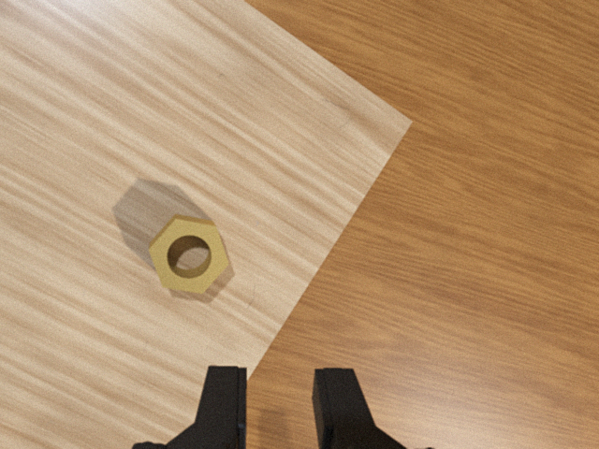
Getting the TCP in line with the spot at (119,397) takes 73 millimetres to the left and 87 millimetres down.
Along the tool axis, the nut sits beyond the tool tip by 88 millimetres.
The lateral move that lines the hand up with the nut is 35 millimetres to the left.
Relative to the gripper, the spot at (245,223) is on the left.
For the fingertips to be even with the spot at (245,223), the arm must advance 111 millimetres.
